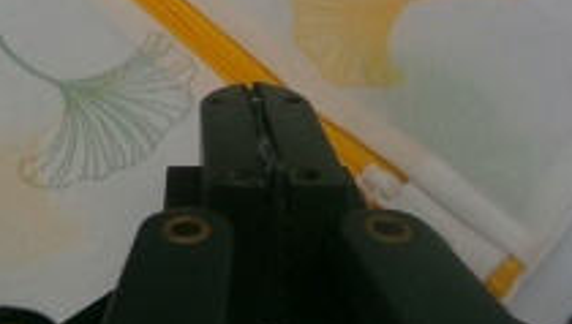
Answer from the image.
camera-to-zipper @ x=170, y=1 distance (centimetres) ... 16.8
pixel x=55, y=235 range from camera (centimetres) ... 14.0
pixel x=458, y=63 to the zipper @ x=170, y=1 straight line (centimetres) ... 8.1
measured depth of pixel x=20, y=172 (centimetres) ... 14.7
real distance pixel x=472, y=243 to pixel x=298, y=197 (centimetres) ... 7.0
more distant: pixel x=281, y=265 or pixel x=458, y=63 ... pixel x=458, y=63
